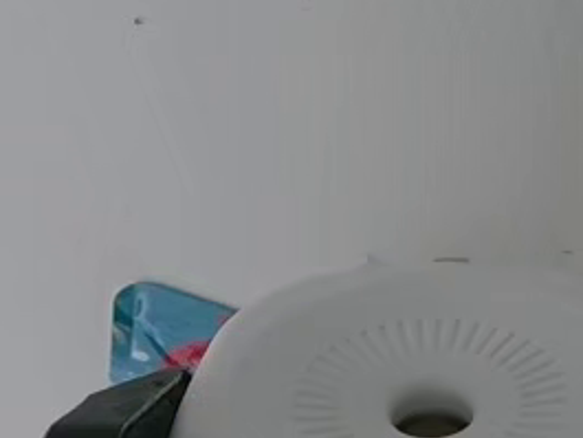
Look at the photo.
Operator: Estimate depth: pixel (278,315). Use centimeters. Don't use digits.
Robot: Ten centimetres
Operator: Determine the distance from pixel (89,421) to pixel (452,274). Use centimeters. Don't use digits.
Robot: Five centimetres
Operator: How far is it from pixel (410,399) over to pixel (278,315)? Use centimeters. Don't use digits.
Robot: Two centimetres
